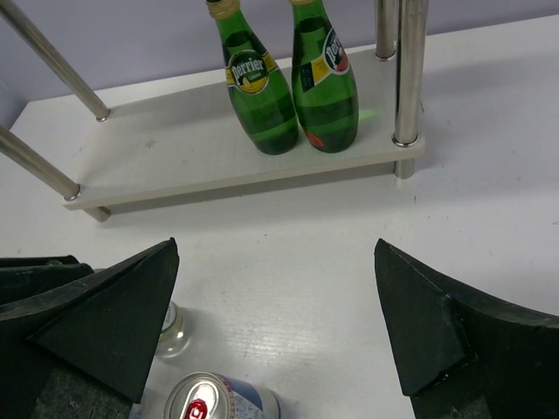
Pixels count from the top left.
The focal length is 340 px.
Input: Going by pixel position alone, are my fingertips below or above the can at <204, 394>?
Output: The fingertips appear above the can at <204, 394> in the picture.
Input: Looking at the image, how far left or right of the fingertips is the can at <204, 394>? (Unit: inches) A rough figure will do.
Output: I'd say 2 in left.
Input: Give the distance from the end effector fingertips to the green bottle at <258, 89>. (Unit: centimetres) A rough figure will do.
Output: Close to 24 cm.
